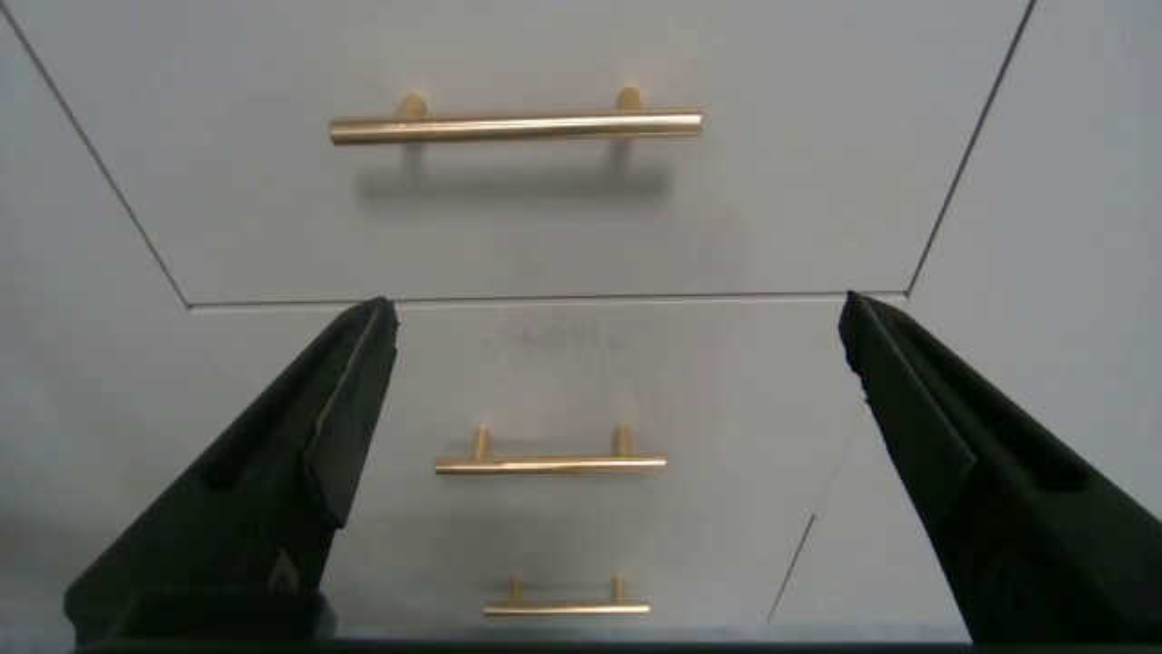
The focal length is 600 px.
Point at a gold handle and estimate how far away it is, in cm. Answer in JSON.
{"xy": [630, 120], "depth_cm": 22.3}
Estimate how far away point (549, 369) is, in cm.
35.7
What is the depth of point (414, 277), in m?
0.307
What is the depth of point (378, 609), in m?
0.618
